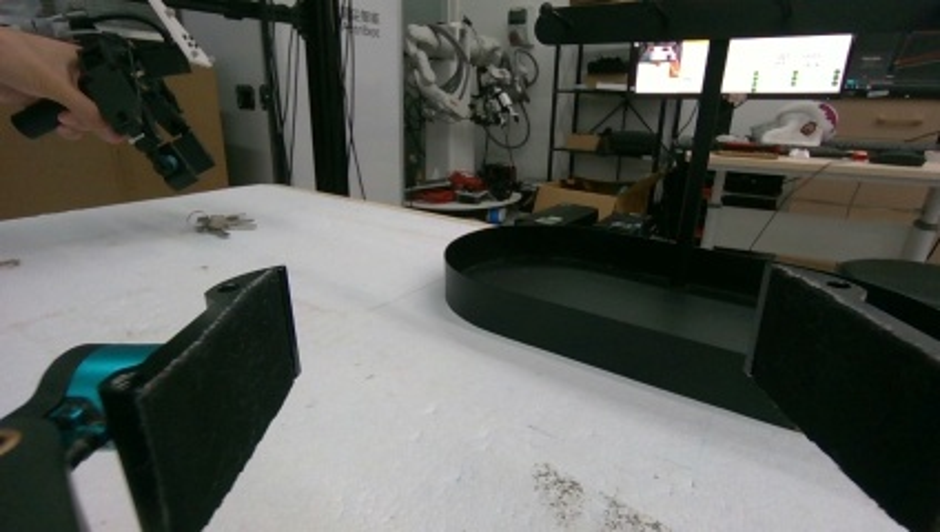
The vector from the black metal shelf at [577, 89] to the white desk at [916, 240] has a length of 198.4 cm.
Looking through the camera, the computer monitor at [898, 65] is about 170.1 cm away.
